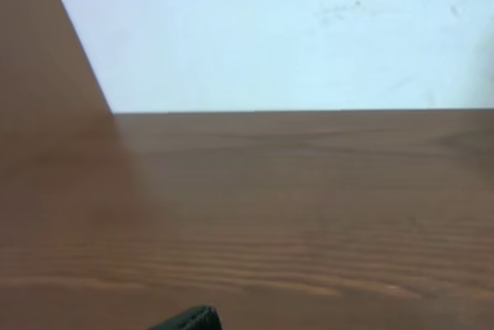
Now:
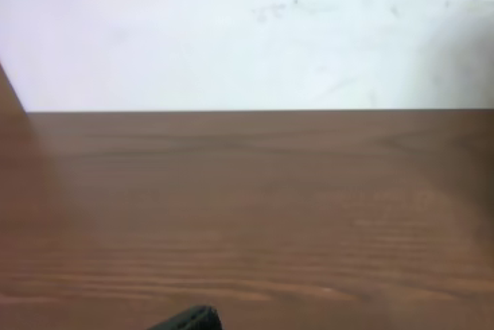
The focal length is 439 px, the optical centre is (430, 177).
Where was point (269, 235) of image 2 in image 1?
[335, 231]
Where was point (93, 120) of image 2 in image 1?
[169, 120]
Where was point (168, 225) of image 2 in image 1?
[240, 220]
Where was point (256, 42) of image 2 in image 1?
[319, 44]
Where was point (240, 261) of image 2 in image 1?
[308, 257]
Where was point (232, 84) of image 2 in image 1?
[295, 84]
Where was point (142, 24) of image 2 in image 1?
[214, 29]
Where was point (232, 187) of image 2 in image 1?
[297, 185]
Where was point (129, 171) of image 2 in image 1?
[203, 168]
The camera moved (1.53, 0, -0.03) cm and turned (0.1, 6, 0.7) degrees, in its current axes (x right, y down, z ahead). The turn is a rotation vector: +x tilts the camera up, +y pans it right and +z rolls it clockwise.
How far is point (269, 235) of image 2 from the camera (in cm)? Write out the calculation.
Same point in image 1: (335, 231)
Lens distortion: small
With the camera's turn undone = (335, 231) rotated by (-0.1, -6, -0.7) degrees = (286, 235)
Disparity in x = 286 - 269 = 17 px
Pixels from centre = 286 - 430 = -144 px
Depth = (focal length * move right - pixels from centre * move ahead) / disparity = (439 * 1.53 - (-144) * (-0.03)) / 17 = (671.67 - 4.32) / 17 = 667.35 / 17 = 39.3 cm
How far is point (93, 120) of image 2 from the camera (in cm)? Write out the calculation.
Same point in image 1: (169, 120)
Lens distortion: small
With the camera's turn undone = (169, 120) rotated by (-0.1, -6, -0.7) degrees = (102, 120)
Disparity in x = 102 - 93 = 9 px, too small to triangulate
Depth ≈ 59.1 cm
